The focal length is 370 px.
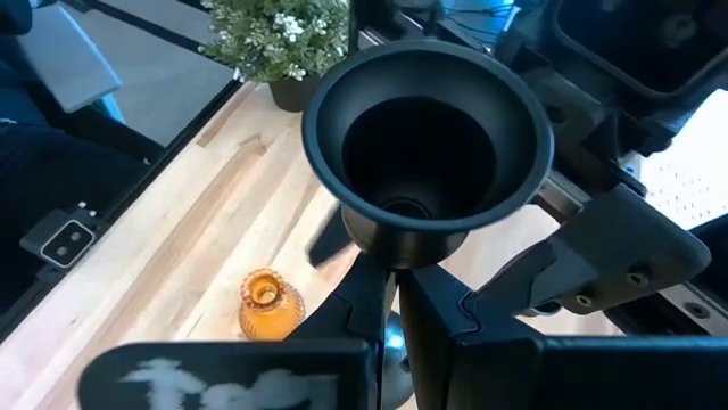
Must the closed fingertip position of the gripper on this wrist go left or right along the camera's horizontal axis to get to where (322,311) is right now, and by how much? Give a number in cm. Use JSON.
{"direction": "left", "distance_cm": 1.8}

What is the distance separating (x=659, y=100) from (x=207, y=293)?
1.350 feet

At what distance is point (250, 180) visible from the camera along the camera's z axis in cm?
47.9

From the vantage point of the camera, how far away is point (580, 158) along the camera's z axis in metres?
0.124

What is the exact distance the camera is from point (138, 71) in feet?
5.663

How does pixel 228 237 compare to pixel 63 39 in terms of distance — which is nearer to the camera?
pixel 228 237

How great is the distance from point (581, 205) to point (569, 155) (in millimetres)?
18

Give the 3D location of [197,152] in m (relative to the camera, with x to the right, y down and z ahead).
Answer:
(-0.219, -0.068, 0.492)

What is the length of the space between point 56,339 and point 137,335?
0.075 meters

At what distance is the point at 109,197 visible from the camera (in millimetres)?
444

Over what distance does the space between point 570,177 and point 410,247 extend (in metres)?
0.087

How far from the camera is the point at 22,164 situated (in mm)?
591

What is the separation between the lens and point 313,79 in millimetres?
493

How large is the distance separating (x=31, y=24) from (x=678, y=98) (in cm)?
86.9

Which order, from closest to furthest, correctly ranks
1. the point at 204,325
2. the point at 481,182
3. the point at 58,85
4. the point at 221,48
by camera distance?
the point at 481,182
the point at 204,325
the point at 221,48
the point at 58,85

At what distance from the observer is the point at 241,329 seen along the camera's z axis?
15.32 inches

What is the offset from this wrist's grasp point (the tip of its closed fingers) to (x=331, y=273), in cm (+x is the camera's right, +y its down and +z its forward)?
(-4.5, 6.4, 32.2)

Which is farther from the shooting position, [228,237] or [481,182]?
[228,237]

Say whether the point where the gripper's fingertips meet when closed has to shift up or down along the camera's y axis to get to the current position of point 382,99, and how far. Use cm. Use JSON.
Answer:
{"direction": "up", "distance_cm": 4.3}

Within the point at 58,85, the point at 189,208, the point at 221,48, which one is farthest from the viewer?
the point at 58,85

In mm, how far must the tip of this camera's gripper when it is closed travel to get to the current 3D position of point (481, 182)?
36

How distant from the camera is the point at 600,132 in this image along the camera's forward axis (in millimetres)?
120

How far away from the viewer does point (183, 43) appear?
185.7cm

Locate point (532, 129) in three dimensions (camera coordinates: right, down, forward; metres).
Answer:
(0.034, -0.015, 0.073)

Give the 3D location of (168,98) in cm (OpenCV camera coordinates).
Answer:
(-87.2, -47.1, 166.5)

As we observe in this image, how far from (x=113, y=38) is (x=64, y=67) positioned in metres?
1.511
